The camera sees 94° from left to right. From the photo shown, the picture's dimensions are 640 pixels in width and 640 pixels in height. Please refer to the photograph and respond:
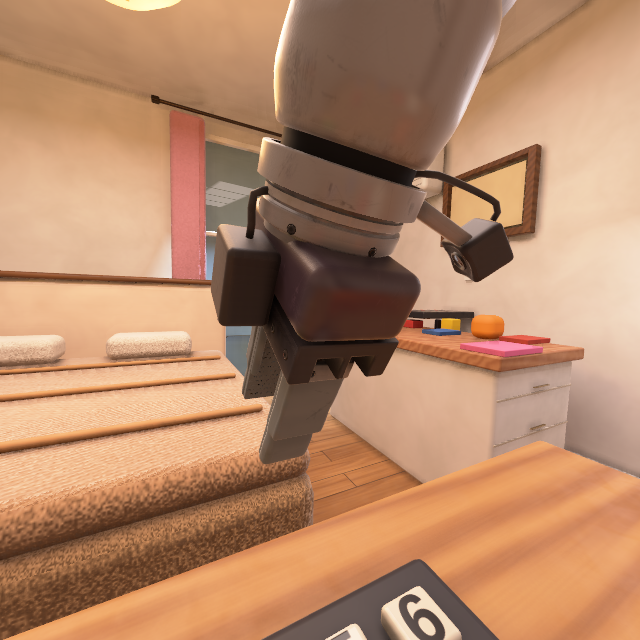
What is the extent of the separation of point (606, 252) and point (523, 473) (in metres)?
1.889

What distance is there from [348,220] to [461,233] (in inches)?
2.93

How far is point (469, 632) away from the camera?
175 millimetres

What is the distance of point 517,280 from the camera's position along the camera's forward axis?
2042mm

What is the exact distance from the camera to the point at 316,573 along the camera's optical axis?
0.245 meters

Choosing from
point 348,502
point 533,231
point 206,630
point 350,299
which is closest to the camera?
point 350,299

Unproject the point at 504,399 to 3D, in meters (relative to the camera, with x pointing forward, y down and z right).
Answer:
(1.221, 0.330, 0.765)

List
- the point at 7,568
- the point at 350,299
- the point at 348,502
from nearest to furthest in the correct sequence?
the point at 350,299, the point at 7,568, the point at 348,502

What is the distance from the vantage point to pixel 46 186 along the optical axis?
2.342 meters

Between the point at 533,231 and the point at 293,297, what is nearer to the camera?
the point at 293,297

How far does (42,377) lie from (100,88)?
250.7cm

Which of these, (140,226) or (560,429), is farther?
(140,226)

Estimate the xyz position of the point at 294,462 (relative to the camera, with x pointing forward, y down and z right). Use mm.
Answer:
(779, 377, -67)

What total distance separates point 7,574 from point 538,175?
108.70 inches

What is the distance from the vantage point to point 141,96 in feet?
8.457

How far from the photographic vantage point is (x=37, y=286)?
1.841 meters

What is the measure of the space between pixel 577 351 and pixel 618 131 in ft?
4.013

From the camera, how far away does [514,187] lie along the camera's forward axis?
2007mm

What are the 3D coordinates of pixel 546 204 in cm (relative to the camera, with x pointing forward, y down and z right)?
(187.9, -73.7, 144.6)

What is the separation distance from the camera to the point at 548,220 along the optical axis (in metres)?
1.871

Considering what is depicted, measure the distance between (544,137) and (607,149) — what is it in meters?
0.381

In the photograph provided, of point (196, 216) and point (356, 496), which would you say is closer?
point (356, 496)

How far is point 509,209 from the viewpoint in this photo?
203.9 cm
